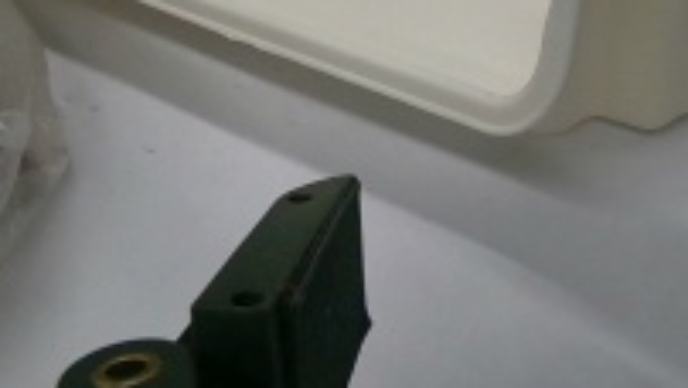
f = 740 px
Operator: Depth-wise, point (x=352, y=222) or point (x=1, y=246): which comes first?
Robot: Point (x=352, y=222).
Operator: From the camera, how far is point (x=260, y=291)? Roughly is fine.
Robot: 75 mm.
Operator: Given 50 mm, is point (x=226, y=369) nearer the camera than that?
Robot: No.
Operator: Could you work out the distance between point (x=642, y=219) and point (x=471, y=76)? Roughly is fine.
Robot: 55 mm.
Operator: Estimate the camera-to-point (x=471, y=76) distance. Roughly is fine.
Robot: 171 mm.
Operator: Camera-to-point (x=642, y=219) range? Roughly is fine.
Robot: 135 mm.
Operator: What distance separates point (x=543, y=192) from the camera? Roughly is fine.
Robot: 146 mm.
